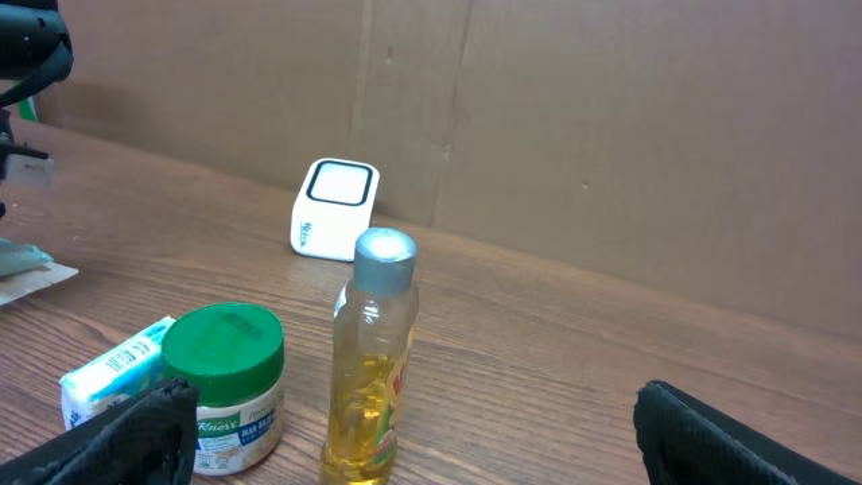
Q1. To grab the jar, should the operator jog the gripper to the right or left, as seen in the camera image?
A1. left

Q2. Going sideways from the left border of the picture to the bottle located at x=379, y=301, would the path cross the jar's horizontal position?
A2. yes

